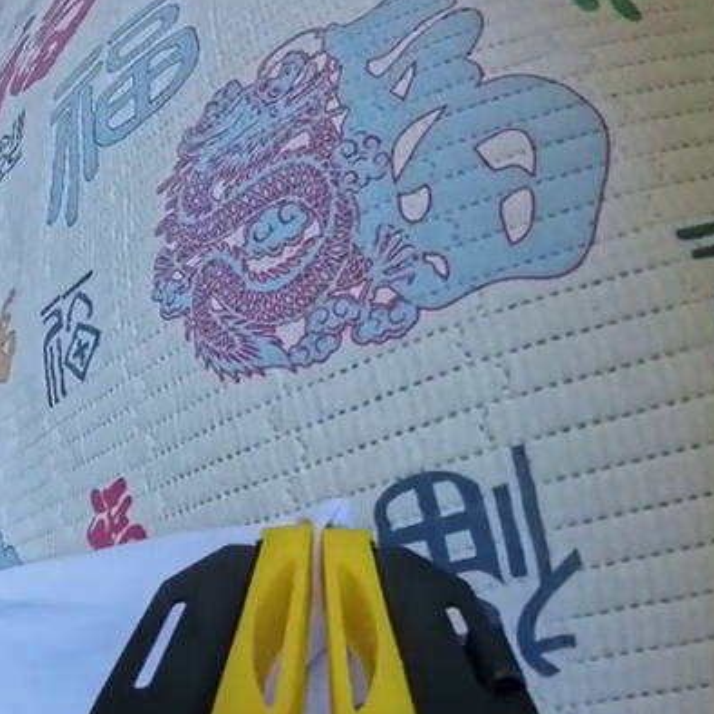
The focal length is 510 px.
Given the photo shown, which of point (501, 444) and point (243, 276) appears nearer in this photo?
point (501, 444)

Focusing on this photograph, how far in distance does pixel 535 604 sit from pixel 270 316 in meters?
0.137

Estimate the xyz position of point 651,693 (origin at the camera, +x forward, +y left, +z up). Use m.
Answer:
(0.109, -0.088, -0.087)

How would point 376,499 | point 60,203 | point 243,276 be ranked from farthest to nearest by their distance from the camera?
1. point 60,203
2. point 243,276
3. point 376,499

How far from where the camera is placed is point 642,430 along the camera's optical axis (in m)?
0.133

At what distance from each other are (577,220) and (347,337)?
0.278 ft

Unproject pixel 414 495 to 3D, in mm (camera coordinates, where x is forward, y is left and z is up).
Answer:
(155, -18, -42)

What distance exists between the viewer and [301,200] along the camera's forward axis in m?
0.204

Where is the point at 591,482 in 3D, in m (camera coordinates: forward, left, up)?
(0.134, -0.067, -0.032)

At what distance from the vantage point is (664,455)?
12.9 cm

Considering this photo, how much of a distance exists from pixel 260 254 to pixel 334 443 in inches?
3.31

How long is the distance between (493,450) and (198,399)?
11.9cm

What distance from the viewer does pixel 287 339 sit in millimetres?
189

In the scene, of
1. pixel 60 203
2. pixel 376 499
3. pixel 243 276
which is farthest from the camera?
pixel 60 203

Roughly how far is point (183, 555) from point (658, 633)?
0.175 m

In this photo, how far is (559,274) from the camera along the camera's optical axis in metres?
0.155

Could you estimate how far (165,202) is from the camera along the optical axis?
0.797 ft

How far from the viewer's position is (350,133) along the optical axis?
0.203 metres

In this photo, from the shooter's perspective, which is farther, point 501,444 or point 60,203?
point 60,203

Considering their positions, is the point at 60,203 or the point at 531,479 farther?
the point at 60,203

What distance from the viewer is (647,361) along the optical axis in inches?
5.40

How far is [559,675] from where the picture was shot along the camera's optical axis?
12.1 cm

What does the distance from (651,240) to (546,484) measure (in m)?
0.083
